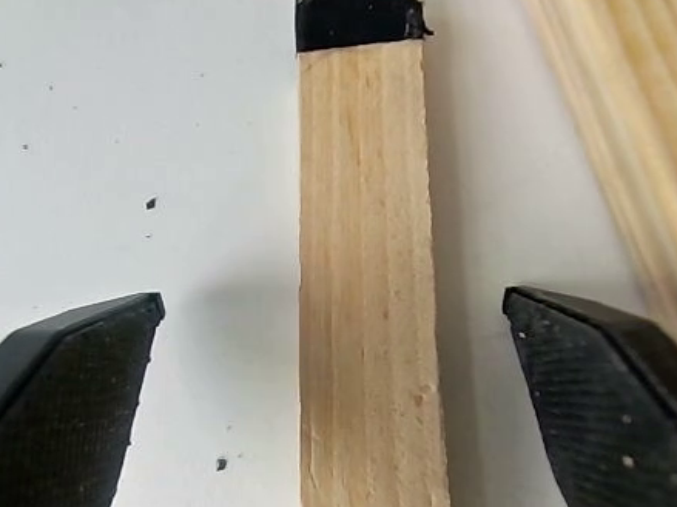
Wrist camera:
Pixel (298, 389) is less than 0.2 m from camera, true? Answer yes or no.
Yes
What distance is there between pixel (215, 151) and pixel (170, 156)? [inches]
0.5 in
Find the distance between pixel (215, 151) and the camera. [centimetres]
11.9 cm
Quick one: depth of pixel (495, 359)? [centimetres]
10.5 cm
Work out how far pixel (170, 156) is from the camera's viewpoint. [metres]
0.119 m
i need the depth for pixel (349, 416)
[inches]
3.7 in
